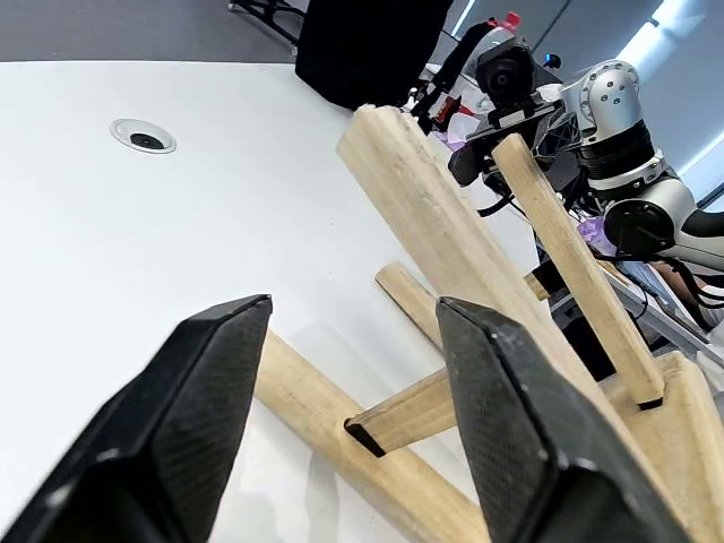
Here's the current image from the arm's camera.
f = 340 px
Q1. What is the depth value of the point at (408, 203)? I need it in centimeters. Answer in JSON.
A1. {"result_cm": 12.8}

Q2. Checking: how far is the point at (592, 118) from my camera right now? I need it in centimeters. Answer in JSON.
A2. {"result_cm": 30.0}

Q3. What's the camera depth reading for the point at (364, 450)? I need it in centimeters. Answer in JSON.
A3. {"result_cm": 21.5}

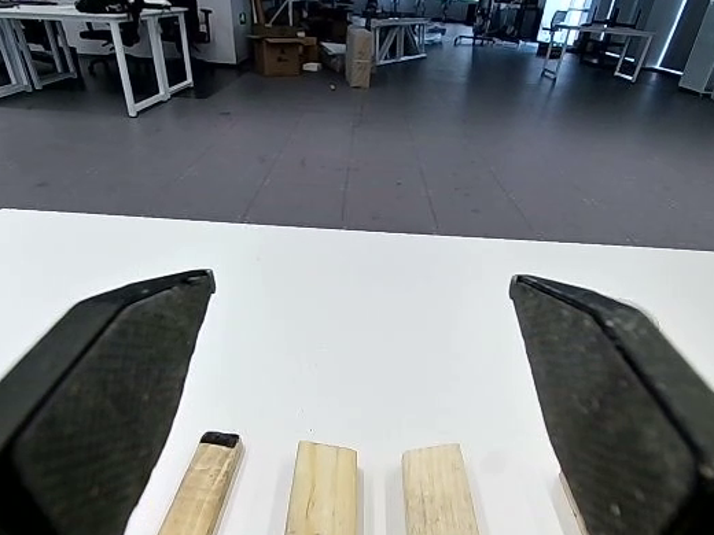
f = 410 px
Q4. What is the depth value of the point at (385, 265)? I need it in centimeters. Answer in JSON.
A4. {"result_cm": 44.2}

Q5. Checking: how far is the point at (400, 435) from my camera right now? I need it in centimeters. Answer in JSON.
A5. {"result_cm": 28.1}

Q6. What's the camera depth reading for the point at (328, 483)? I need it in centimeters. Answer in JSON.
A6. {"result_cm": 22.9}

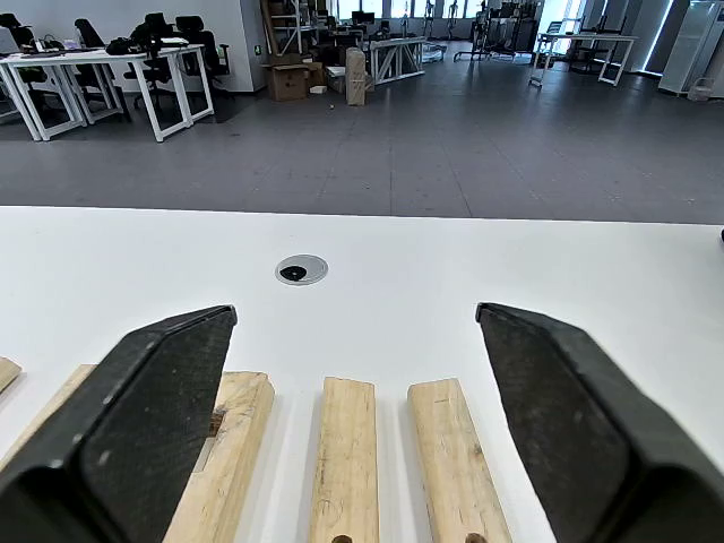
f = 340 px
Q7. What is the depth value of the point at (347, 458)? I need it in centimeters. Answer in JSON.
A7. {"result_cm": 19.9}

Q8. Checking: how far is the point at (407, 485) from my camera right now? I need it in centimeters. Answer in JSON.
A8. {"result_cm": 20.7}

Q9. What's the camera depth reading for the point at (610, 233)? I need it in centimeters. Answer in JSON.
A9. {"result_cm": 43.7}

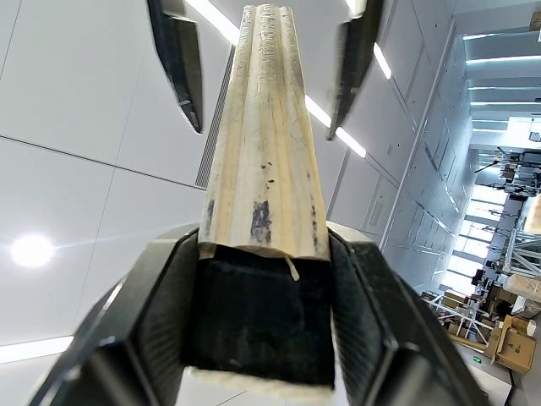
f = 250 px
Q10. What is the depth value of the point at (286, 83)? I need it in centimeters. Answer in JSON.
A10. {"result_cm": 11.9}

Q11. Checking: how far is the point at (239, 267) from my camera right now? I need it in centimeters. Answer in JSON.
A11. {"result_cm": 7.9}

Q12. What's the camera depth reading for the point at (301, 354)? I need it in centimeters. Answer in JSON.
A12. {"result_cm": 7.4}

